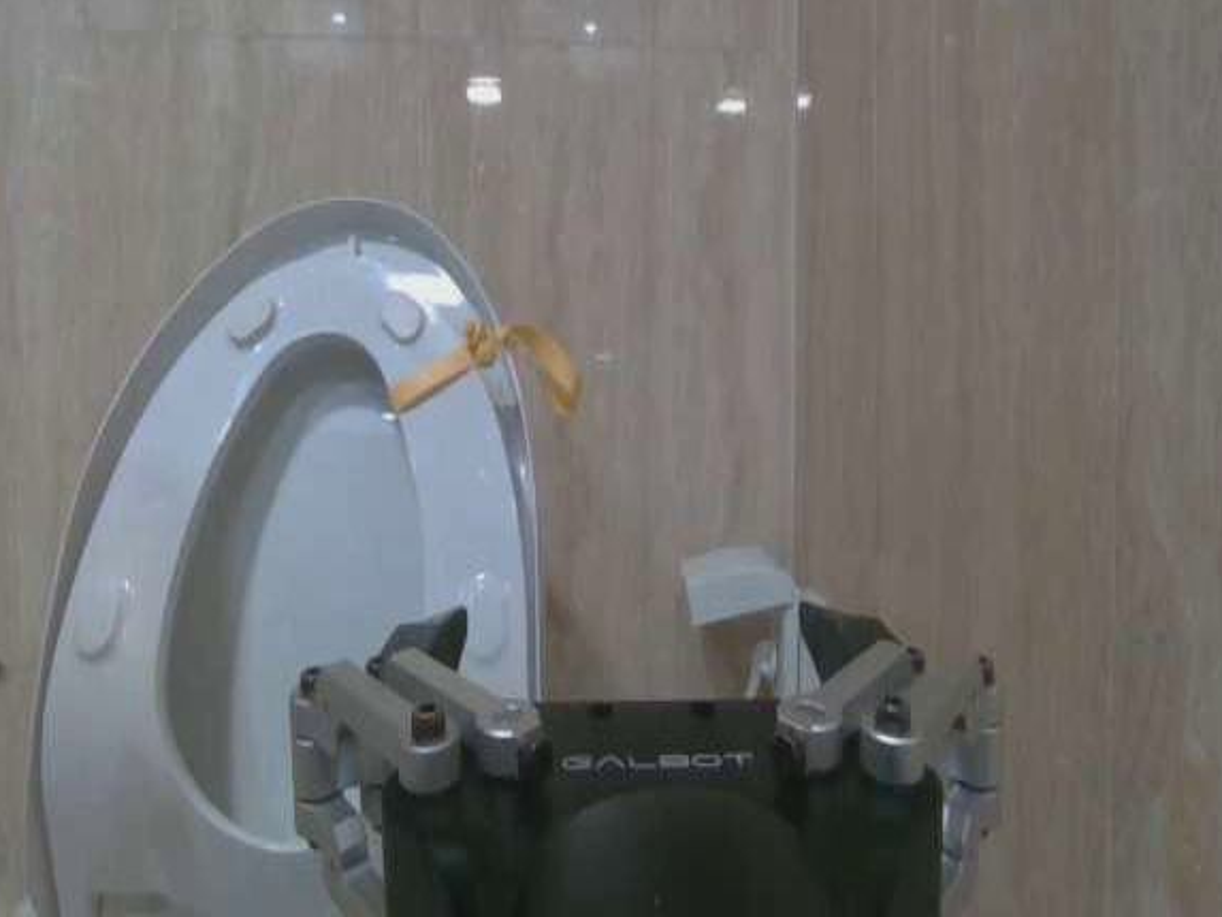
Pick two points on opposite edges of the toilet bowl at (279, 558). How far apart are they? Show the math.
True size: about 38.1 cm
Edges: (60, 558), (536, 558)
Apparent size = 536 - 60 = 476 px
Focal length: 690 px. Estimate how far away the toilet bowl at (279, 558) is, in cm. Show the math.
Distance from the camera = focal length * true size / apparent size = 690 * 38.1 / 476 = 55.2 cm
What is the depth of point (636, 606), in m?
0.82
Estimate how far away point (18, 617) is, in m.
0.79
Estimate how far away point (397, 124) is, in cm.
86.1
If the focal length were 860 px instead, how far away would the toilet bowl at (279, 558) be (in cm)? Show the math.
Distance from the camera = focal length * true size / apparent size = 860 * 38.1 / 476 = 68.8 cm
